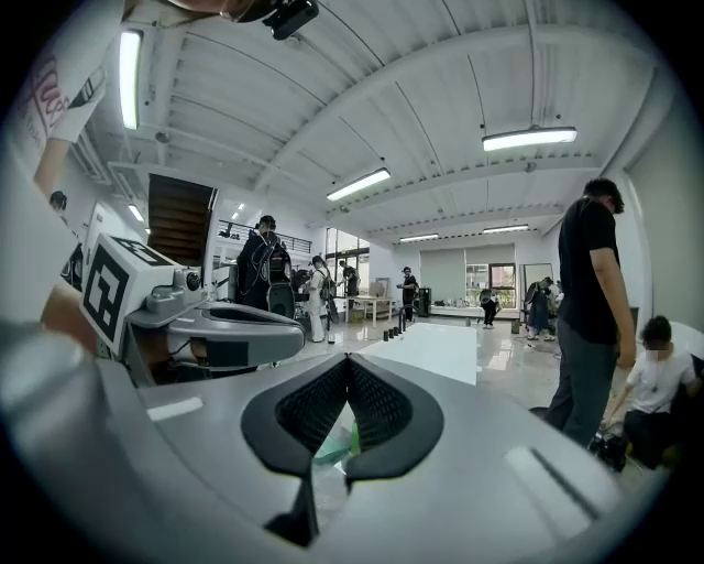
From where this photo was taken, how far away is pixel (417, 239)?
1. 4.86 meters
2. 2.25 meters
1
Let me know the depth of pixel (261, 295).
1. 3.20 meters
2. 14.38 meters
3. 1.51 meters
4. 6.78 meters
3
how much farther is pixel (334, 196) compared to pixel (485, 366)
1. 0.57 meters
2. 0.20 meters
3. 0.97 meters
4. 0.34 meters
3
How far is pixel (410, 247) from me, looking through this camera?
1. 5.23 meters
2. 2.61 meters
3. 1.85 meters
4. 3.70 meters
1
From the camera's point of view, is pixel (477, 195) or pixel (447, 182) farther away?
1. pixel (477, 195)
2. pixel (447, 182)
1
